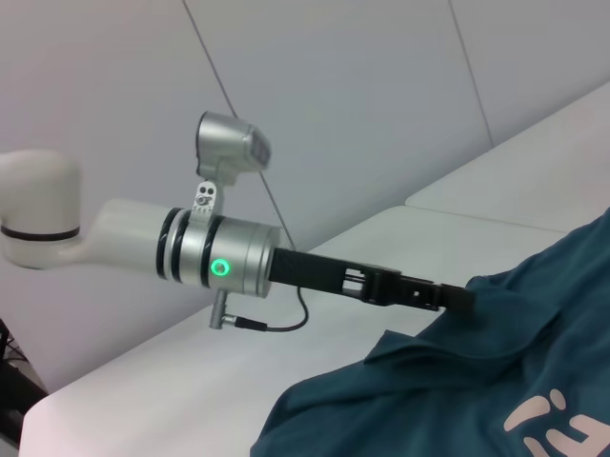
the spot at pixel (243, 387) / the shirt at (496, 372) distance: 25.7 centimetres
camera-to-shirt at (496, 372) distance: 42.9 centimetres
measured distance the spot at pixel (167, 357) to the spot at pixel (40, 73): 38.4 centimetres
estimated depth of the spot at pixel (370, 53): 87.7 centimetres
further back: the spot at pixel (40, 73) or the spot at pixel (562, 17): The spot at pixel (562, 17)
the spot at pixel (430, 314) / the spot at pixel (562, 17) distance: 68.1 centimetres
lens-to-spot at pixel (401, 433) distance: 41.0 centimetres
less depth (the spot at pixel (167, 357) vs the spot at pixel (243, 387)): The spot at pixel (243, 387)
